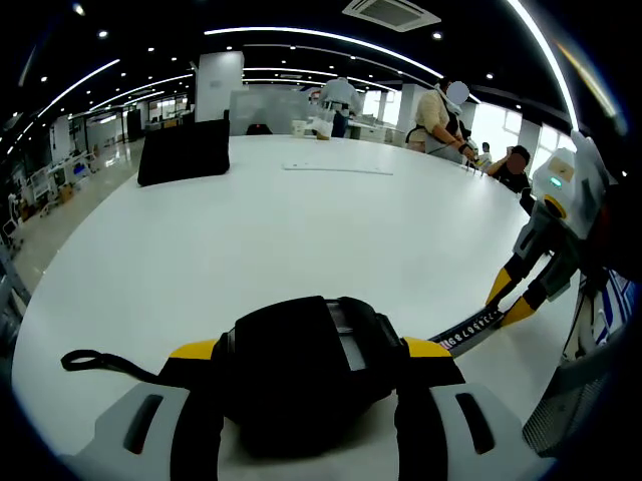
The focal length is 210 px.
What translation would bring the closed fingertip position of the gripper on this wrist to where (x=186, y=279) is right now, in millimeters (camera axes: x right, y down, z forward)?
(-128, -26, 57)

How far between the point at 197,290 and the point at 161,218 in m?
0.14

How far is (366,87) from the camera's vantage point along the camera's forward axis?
4958 millimetres

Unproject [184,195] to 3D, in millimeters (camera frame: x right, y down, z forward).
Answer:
(-216, -79, 290)

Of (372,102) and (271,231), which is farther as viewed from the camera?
(372,102)

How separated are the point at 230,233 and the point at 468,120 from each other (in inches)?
245.65

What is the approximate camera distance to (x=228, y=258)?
21.5cm

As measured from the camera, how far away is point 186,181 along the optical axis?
331mm

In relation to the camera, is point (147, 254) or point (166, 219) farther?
point (166, 219)

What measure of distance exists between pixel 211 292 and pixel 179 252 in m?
0.07

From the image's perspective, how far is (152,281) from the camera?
152mm

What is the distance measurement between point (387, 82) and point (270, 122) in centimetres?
566.7

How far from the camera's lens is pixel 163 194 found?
27.0 centimetres

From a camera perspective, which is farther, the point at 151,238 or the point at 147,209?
the point at 147,209

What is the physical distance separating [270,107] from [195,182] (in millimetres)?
922

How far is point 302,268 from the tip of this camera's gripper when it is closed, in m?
0.11

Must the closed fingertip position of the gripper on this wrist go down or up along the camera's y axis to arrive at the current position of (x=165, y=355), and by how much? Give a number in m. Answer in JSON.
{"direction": "down", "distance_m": 0.020}

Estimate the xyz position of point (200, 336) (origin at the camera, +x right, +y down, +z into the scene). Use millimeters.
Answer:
(-89, 70, 133)

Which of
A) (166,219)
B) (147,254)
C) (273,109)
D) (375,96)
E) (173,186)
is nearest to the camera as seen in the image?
(147,254)

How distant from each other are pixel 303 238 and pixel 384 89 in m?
6.73

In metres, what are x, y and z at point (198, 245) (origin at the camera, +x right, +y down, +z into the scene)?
(-0.136, 0.000, 0.215)

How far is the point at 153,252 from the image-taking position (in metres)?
0.18

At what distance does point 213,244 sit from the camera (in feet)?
0.74

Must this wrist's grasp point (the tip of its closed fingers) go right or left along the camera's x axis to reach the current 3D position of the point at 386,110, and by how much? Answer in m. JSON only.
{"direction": "right", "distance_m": 1.991}

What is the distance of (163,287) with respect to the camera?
153 mm

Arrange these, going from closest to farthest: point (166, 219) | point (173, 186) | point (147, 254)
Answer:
1. point (147, 254)
2. point (166, 219)
3. point (173, 186)

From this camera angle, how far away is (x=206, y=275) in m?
0.19
